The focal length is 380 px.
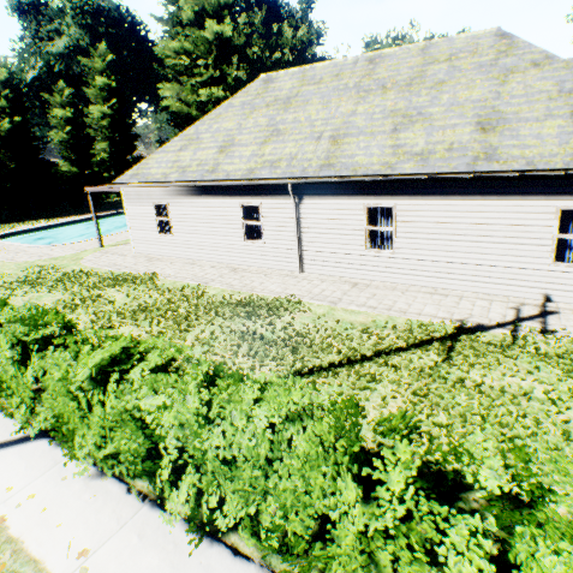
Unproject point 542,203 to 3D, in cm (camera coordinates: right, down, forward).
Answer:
(642, -210, 951)

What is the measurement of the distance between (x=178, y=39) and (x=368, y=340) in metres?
45.5

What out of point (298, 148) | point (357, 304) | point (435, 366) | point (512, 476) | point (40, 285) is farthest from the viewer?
point (40, 285)

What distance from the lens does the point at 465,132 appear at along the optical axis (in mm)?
10656

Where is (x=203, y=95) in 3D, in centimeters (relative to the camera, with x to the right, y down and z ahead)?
(-902, -2078, 4047)

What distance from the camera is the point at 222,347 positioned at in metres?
9.03

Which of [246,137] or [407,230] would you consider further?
[246,137]

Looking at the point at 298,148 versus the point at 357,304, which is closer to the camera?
the point at 357,304

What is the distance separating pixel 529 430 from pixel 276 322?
5933mm

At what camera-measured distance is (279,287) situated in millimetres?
12749

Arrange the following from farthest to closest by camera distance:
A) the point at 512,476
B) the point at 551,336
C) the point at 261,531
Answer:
the point at 551,336 > the point at 261,531 > the point at 512,476

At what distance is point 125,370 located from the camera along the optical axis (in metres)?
5.60

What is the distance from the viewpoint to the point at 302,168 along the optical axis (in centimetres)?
1274

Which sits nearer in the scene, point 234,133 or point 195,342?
point 195,342

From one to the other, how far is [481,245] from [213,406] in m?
9.13

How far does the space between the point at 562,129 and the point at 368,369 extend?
25.9 feet

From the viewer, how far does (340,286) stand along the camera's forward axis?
40.8ft

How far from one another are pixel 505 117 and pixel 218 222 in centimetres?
1045

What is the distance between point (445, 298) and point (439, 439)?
5.78 meters

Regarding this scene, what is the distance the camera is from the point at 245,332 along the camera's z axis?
9701mm

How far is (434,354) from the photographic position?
817 cm

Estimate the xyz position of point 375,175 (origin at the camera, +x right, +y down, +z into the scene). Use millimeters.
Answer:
(2648, -3319, 11270)

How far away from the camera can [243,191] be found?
14.3 metres
